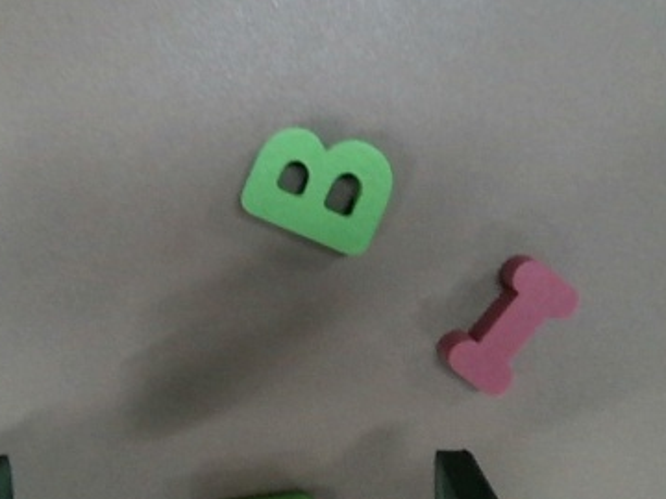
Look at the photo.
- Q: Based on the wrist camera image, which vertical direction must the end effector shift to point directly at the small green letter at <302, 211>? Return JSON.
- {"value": "up"}
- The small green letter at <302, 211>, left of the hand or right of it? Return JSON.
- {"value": "right"}
